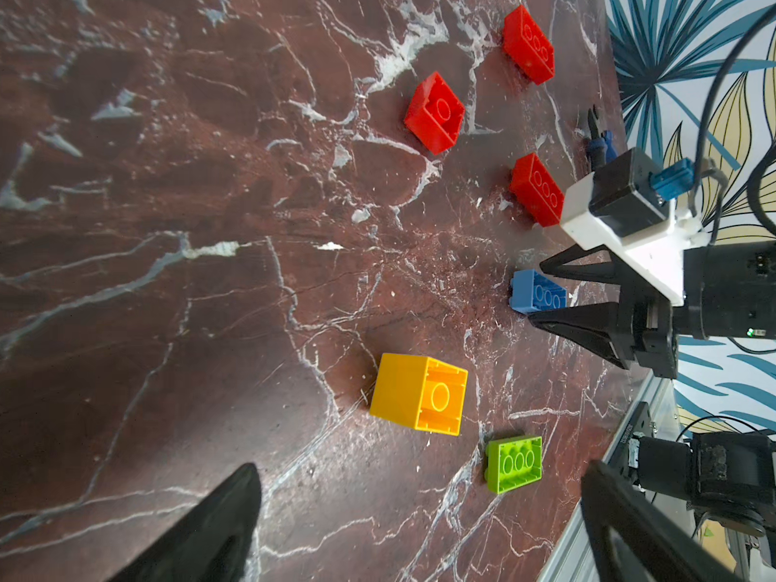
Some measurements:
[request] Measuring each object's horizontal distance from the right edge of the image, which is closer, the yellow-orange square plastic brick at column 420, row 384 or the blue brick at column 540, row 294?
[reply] The blue brick
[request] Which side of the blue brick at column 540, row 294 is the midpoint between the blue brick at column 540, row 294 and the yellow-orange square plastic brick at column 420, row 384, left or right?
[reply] Left
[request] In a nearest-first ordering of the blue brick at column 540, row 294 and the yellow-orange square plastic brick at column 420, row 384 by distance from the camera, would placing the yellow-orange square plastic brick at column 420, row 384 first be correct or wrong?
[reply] Correct
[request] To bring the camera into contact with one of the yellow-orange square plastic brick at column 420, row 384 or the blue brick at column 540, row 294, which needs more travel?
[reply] The blue brick
